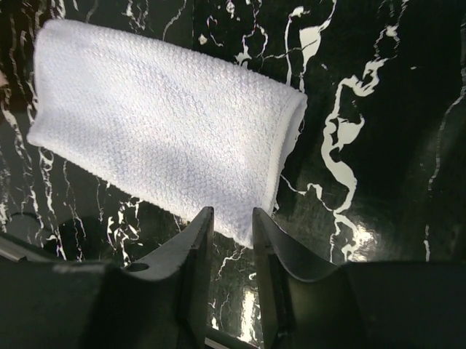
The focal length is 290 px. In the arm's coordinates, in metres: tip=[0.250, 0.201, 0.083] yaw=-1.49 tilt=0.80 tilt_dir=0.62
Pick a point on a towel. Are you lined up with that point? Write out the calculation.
Towel: pixel (186, 130)
Spot straight below the gripper: (261, 196)
Offset right in the picture ≈ -0.056 m
Offset up in the picture ≈ 0.042 m
Picture right, in the arm's axes = (cos(yaw), sin(yaw)) = (cos(-1.49), sin(-1.49)) = (0.081, -0.997)
Picture up, in the arm's axes = (-sin(yaw), cos(yaw)) = (0.997, 0.081)
Move = offset right · picture right + offset up · picture up = -0.056 · (0.081, -0.997) + 0.042 · (0.997, 0.081) = (0.037, 0.059) m
Target = tip + move = (0.250, 0.201) + (0.037, 0.059) = (0.287, 0.260) m
Length of the move = √(0.037² + 0.059²) = 0.070 m
Lined up (within 0.02 m)? 0.070 ≥ 0.02, so no
